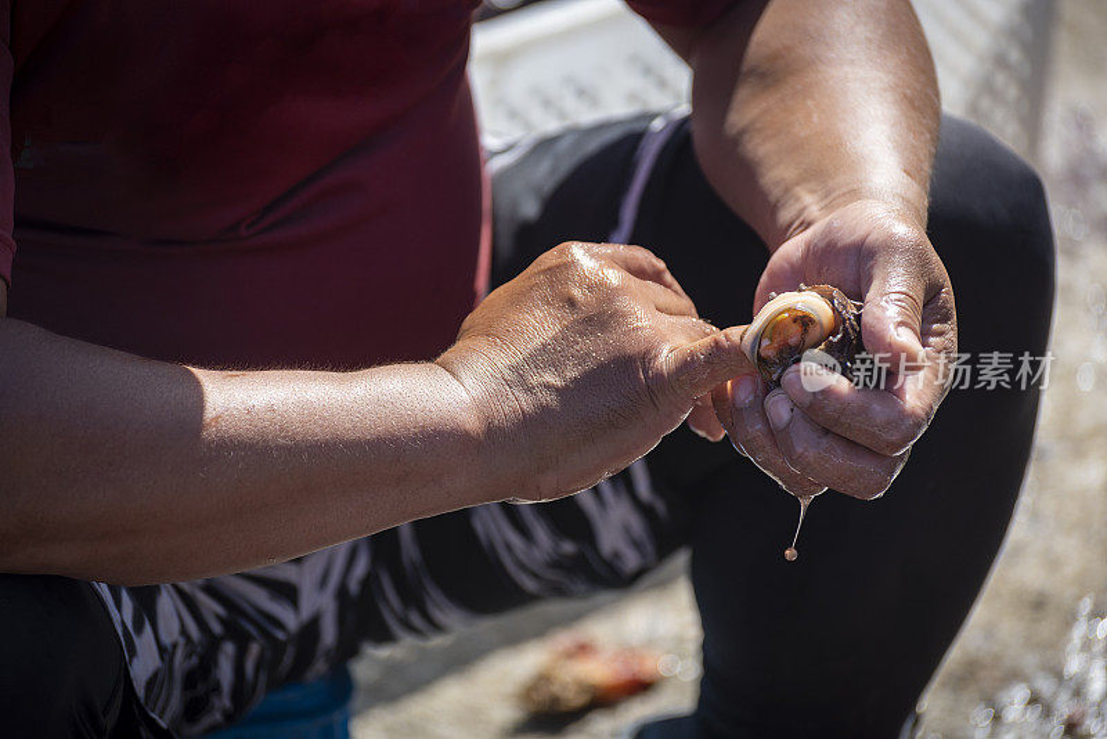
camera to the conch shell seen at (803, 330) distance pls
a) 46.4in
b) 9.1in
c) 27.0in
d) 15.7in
c
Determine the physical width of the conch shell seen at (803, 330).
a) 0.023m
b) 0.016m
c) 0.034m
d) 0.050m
d
